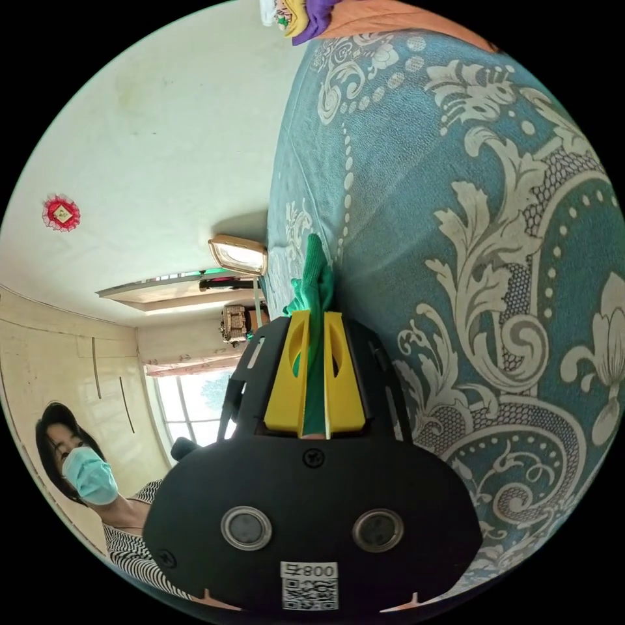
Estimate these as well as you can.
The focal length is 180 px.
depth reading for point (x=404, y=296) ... 12.3 cm
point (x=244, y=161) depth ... 51.2 cm
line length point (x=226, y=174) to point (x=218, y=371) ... 363.4 cm
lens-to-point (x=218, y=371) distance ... 333.7 cm
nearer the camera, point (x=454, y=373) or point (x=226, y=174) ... point (x=454, y=373)
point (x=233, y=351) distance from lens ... 332.3 cm
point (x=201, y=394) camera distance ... 327.6 cm
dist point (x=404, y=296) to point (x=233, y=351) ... 366.9 cm
